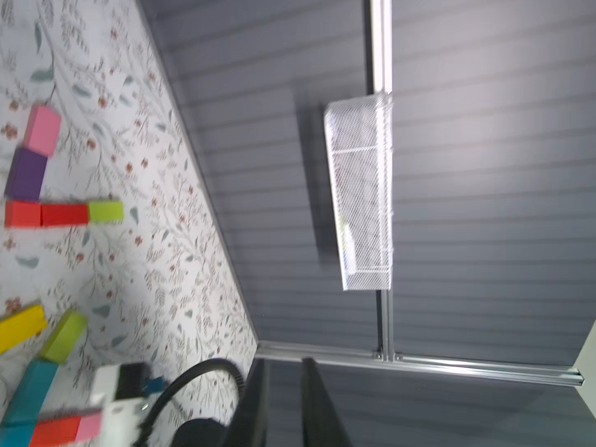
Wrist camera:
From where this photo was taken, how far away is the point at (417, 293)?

796 mm

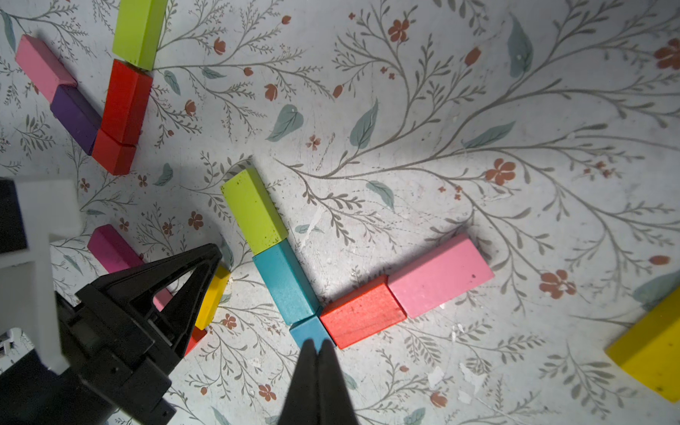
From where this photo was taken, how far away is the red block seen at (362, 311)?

193 mm

